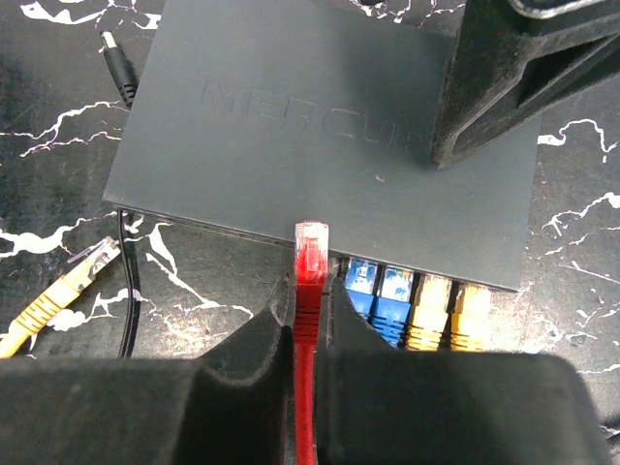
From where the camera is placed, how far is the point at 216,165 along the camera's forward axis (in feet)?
0.52

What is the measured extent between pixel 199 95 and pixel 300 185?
0.172 ft

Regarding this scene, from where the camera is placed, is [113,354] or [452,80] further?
[113,354]

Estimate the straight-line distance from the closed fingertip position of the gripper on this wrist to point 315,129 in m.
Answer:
0.06

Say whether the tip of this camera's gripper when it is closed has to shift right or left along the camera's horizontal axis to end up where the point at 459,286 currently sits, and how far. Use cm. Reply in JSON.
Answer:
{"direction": "right", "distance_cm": 5.9}

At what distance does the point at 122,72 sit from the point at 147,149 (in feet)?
0.18

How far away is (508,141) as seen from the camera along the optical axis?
0.16 metres

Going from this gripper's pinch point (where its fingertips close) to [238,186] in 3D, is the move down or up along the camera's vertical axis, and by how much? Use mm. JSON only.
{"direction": "up", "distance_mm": 36}

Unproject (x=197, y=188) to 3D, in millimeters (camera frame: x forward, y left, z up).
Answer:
(157, 41, 16)

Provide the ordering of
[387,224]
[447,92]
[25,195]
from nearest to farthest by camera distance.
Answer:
[447,92]
[387,224]
[25,195]

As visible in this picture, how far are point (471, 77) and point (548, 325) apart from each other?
128mm

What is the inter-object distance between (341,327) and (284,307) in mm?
22

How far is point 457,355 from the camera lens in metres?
0.03

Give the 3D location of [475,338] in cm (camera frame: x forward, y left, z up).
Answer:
(15.8, -6.4, -4.1)

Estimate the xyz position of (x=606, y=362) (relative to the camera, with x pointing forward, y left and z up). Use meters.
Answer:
(0.173, -0.129, -0.057)

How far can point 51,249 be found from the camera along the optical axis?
17.8cm

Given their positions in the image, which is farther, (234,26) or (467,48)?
(234,26)

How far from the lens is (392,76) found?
0.548 feet

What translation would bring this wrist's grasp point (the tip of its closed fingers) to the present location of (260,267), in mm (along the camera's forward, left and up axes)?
(28, 22, 4)

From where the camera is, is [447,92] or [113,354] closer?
[447,92]

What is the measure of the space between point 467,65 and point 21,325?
0.563 feet

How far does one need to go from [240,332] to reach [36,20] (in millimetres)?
188

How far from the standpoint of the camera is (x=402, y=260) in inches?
6.07

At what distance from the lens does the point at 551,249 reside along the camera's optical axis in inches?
7.13

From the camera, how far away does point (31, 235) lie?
0.585 feet

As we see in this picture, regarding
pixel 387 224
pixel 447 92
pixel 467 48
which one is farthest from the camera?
pixel 387 224

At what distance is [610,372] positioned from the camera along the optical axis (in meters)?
0.17
